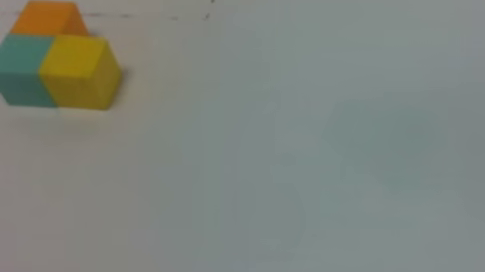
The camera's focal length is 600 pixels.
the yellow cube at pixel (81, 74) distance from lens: 43.3 cm
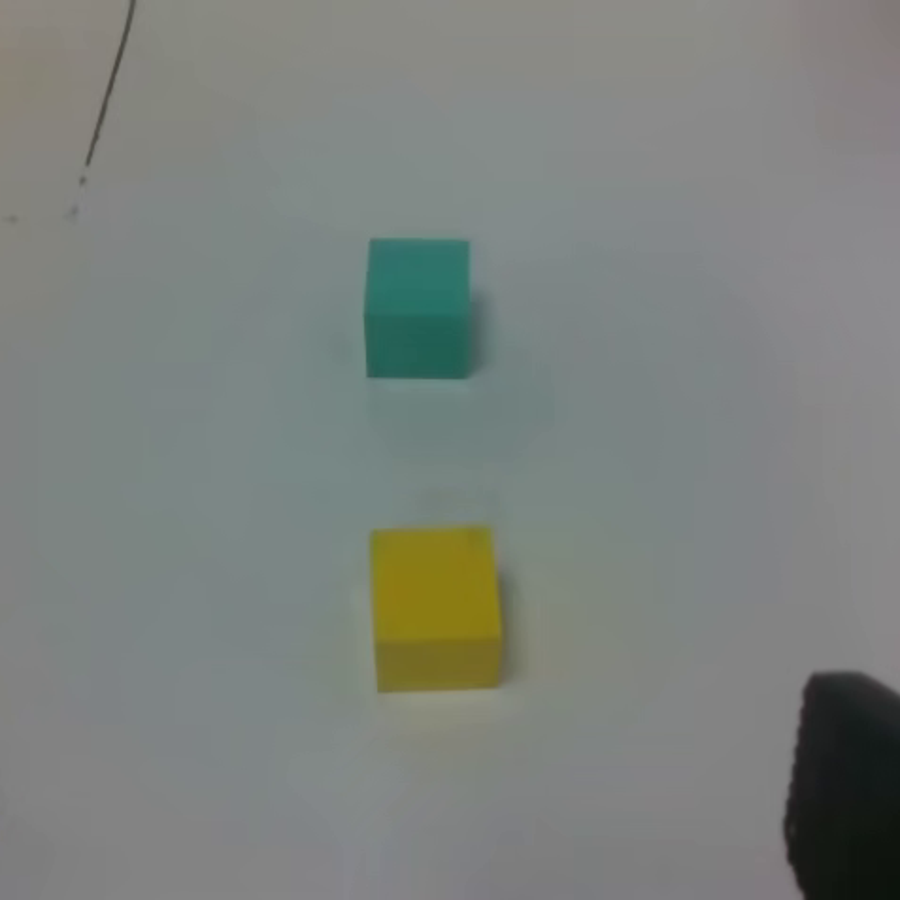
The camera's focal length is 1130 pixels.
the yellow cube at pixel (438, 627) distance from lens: 35.1 cm
